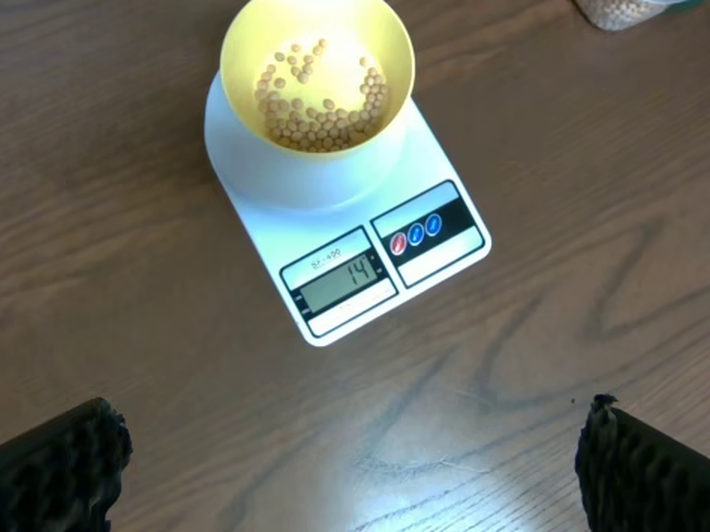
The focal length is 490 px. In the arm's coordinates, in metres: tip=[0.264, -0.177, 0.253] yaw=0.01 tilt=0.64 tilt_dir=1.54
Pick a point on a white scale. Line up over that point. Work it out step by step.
White scale: pixel (361, 242)
Going straight down, the gripper lands at: (345, 377)
Error right in the picture ≈ 0.010 m
Error up in the picture ≈ 0.094 m
Picture right, in the arm's axes = (cos(yaw), sin(yaw)) = (cos(0.01), sin(0.01)) = (1.000, 0.010)
Picture up, in the arm's axes = (-sin(yaw), cos(yaw)) = (-0.010, 1.000)
Move = error right × picture right + error up × picture up = 0.010 × (1.000, 0.010) + 0.094 × (-0.010, 1.000) = (0.009, 0.094) m
Target = tip + move = (0.264, -0.177) + (0.009, 0.094) = (0.273, -0.083) m
Length of the move = √(0.009² + 0.094²) = 0.094 m
Already lined up (within 0.02 m)? 0.094 ≥ 0.02, so no
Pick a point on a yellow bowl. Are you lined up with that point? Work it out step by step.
Yellow bowl: pixel (282, 20)
Going straight down, the gripper lands at: (345, 377)
Error right in the picture ≈ -0.046 m
Error up in the picture ≈ 0.235 m
Picture right, in the arm's axes = (cos(yaw), sin(yaw)) = (cos(0.01), sin(0.01)) = (1.000, 0.010)
Picture up, in the arm's axes = (-sin(yaw), cos(yaw)) = (-0.010, 1.000)
Move = error right × picture right + error up × picture up = -0.046 × (1.000, 0.010) + 0.235 × (-0.010, 1.000) = (-0.048, 0.235) m
Target = tip + move = (0.264, -0.177) + (-0.048, 0.235) = (0.216, 0.058) m
Length of the move = √((-0.048)² + 0.235²) = 0.240 m
Lined up (within 0.02 m)? 0.240 ≥ 0.02, so no
